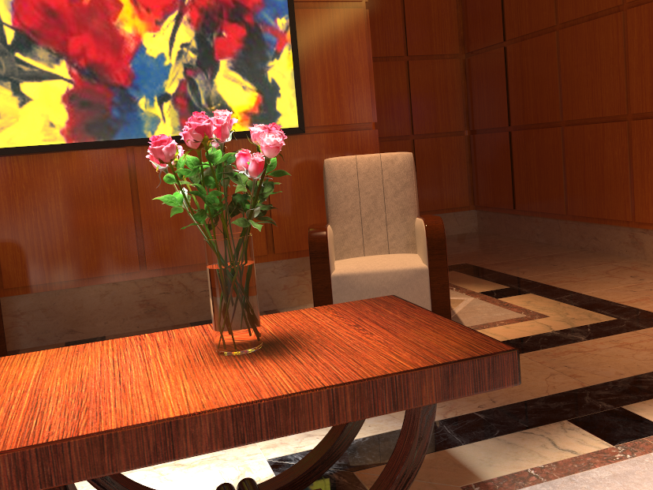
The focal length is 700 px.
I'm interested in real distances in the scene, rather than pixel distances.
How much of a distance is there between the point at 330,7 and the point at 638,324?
269cm

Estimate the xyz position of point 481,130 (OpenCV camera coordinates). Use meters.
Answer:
(1.60, -1.18, 7.11)

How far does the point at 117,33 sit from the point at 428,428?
10.7 feet

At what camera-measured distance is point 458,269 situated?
214 inches

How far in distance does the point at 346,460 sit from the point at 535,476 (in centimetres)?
60

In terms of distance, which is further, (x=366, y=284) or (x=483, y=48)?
(x=483, y=48)

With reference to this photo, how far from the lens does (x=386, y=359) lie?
62.4 inches

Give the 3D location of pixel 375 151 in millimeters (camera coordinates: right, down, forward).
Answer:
(335, -631, 4708)

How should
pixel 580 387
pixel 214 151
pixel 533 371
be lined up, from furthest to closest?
pixel 533 371 > pixel 580 387 > pixel 214 151

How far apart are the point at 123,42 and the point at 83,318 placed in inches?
65.2

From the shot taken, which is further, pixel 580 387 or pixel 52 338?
pixel 52 338

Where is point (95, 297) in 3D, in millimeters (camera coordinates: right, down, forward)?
(-1387, 311, 4282)

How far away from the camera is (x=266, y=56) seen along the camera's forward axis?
434cm

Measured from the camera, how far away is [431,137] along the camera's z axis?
7211 millimetres

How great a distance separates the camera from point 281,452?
95.6 inches

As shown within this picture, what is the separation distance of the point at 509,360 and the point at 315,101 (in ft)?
10.6

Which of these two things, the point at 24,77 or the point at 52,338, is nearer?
the point at 24,77

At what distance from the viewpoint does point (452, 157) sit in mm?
7276

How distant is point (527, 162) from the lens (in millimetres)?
6372

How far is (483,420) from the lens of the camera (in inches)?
99.7

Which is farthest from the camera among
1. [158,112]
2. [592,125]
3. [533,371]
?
[592,125]

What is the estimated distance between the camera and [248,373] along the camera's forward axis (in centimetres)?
158

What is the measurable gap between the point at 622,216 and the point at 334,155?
2334 millimetres
